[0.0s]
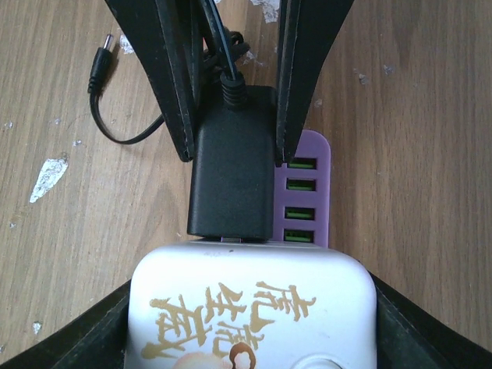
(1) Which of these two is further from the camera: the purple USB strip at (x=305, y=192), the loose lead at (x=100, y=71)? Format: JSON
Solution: {"result": "loose lead"}
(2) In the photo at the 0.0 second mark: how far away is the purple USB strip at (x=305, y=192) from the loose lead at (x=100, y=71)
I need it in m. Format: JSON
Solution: {"result_m": 0.135}
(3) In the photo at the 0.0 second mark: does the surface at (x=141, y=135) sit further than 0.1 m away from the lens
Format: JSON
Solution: {"result": true}
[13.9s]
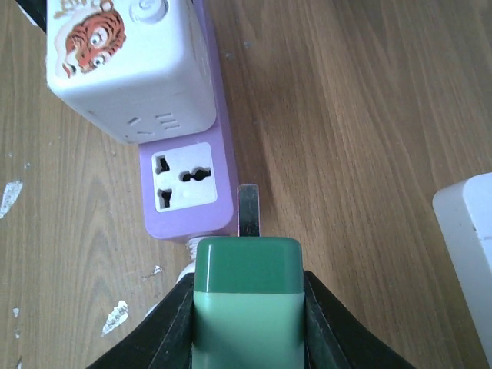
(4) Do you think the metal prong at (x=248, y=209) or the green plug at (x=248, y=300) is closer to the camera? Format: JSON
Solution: {"result": "green plug"}
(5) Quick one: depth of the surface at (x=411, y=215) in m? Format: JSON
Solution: {"result_m": 0.168}
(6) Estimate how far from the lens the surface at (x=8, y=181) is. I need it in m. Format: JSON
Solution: {"result_m": 0.213}
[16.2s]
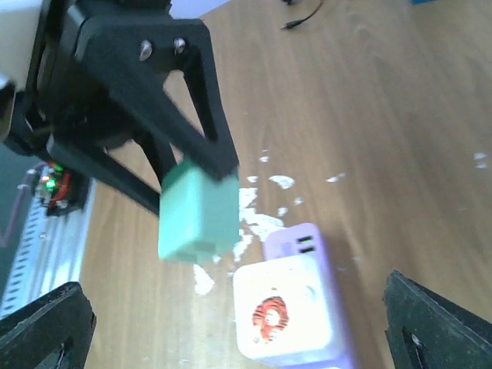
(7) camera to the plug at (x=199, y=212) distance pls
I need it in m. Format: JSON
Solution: {"result_m": 0.147}
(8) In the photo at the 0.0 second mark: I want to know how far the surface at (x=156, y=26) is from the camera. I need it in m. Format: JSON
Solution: {"result_m": 0.074}
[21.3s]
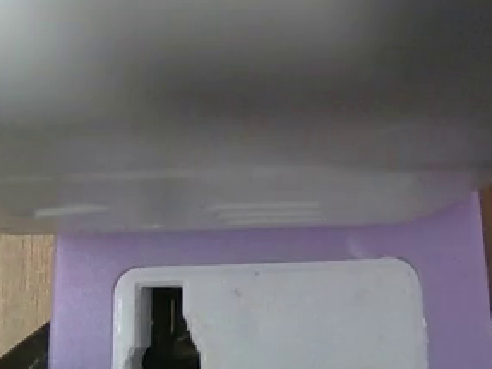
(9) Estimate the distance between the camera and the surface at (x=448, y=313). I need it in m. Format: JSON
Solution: {"result_m": 0.072}
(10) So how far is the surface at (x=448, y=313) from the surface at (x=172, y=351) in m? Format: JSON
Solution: {"result_m": 0.031}
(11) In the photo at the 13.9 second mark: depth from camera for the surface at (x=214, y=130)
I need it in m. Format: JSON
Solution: {"result_m": 0.164}
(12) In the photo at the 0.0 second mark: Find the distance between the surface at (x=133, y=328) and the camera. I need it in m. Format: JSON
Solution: {"result_m": 0.062}
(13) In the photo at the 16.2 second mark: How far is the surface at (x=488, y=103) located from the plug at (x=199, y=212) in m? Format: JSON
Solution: {"result_m": 0.307}
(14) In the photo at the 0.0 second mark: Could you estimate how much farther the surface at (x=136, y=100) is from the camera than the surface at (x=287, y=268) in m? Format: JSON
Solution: {"result_m": 0.105}
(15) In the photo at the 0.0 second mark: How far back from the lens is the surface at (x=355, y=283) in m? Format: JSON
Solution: {"result_m": 0.067}
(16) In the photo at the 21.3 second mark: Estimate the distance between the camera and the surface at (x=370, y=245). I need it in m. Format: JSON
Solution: {"result_m": 0.073}
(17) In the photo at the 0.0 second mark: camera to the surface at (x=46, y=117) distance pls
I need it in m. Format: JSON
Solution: {"result_m": 0.173}
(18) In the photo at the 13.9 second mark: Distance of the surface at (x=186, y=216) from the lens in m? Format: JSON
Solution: {"result_m": 0.155}
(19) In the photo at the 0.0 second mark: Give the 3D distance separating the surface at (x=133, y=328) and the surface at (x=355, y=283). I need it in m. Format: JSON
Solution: {"result_m": 0.048}
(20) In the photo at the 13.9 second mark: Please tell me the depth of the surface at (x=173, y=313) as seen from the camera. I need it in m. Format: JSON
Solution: {"result_m": 0.068}
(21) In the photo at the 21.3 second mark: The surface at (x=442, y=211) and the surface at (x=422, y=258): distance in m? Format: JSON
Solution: {"result_m": 0.006}
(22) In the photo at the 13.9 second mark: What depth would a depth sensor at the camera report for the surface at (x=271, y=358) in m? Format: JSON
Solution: {"result_m": 0.068}
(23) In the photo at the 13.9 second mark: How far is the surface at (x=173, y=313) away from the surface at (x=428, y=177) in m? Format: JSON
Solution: {"result_m": 0.162}
